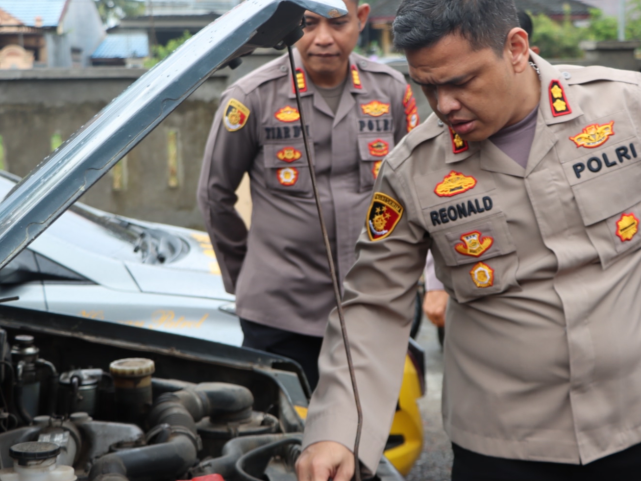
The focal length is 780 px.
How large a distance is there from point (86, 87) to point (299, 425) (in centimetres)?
582

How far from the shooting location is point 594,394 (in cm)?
158

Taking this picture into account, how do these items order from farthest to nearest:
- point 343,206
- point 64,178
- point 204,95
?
point 204,95 > point 343,206 > point 64,178

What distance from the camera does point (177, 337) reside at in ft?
7.68

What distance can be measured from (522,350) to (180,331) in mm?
1627

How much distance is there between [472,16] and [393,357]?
2.32 ft

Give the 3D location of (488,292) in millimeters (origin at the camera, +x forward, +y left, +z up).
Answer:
(1613, -348, -107)

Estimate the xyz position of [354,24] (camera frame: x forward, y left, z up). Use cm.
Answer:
(260, -11, 72)

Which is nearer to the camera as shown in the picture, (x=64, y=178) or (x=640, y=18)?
(x=64, y=178)

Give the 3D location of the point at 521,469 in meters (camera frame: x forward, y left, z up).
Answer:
(1.63, -0.42, -0.48)

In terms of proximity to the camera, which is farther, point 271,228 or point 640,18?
point 640,18

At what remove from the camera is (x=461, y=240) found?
1625 millimetres

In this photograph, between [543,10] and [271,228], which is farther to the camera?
[543,10]

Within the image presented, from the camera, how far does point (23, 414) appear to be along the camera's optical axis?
1.97 m

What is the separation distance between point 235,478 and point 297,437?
0.23 metres

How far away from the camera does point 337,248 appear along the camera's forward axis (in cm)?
264

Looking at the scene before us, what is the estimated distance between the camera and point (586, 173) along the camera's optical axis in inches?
62.1

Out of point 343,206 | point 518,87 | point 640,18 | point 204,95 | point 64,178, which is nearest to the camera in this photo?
point 64,178

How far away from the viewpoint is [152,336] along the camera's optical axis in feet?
7.64

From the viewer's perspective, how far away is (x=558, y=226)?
5.12 ft

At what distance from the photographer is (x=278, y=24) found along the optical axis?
122cm

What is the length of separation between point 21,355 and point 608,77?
1.58 meters

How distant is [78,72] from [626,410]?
646cm
